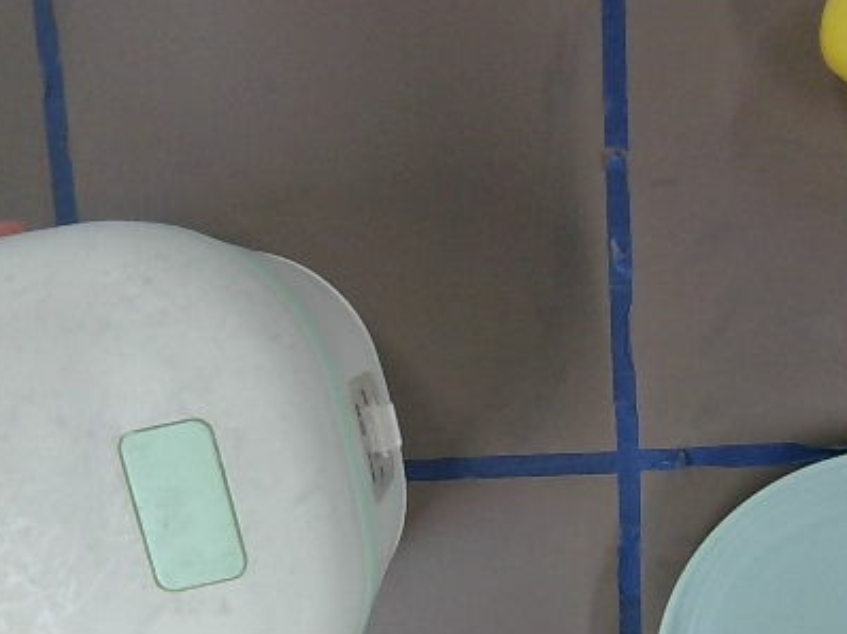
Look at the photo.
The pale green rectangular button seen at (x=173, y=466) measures 25 mm across.
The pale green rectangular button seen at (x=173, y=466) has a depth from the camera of 263 mm.
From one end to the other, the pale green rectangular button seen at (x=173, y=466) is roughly 44 mm.
